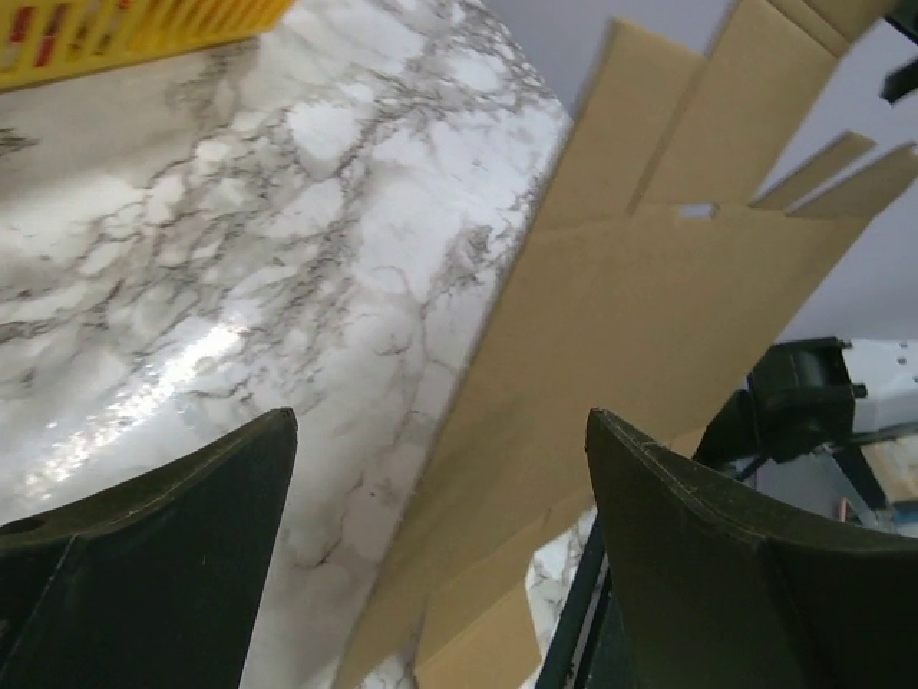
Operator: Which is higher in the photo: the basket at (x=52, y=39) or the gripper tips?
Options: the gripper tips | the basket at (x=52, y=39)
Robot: the basket at (x=52, y=39)
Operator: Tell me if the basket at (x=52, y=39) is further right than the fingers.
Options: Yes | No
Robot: No
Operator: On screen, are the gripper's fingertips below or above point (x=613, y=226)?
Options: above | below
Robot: below
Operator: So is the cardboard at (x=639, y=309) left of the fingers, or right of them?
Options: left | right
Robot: right
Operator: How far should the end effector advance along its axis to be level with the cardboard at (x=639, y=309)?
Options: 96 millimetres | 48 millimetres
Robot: 48 millimetres
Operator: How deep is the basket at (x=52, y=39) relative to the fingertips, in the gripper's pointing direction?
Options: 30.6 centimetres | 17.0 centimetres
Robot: 17.0 centimetres
